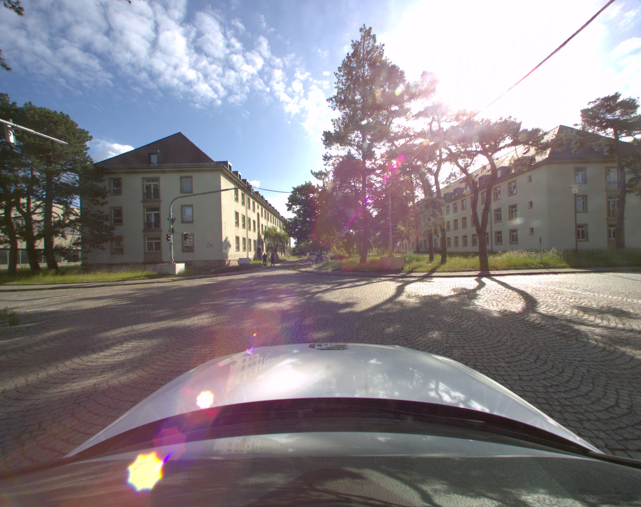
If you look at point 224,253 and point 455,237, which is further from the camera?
point 455,237

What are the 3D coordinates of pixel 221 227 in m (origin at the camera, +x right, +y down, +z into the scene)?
(-12.44, -2.95, 28.79)

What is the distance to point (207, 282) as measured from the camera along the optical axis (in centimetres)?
1409

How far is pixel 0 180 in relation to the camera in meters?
19.6

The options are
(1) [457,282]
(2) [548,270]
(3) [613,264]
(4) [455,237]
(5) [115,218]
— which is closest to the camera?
(1) [457,282]

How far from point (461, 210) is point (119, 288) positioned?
52743 mm

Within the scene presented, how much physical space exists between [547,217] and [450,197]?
23.2m

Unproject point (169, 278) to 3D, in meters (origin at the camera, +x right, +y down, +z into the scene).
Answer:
(-11.60, 1.97, 17.94)

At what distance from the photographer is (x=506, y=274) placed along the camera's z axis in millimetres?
14176

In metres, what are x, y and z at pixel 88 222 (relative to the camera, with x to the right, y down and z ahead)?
(-22.58, -2.78, 22.85)

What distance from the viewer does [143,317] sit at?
6262mm

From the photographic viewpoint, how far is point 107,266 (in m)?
28.7

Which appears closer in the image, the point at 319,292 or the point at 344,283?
the point at 319,292

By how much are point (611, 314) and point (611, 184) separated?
128 feet

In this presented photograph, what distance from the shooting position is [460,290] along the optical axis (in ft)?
29.1

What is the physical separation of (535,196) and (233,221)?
40102mm

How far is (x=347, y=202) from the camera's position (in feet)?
69.3

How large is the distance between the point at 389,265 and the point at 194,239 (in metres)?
23.2

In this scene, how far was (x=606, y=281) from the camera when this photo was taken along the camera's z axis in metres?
10.1

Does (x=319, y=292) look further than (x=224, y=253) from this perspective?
No

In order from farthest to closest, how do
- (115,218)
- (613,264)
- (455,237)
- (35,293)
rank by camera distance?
(455,237) > (115,218) > (613,264) > (35,293)

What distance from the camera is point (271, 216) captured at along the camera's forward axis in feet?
191

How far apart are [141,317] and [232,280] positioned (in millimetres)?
9177
